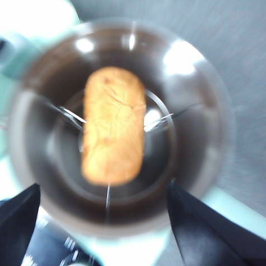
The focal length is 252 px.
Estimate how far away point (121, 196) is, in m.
0.21
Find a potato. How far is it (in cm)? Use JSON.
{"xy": [112, 124], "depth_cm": 17.3}
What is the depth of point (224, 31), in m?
0.34
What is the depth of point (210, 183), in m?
0.17
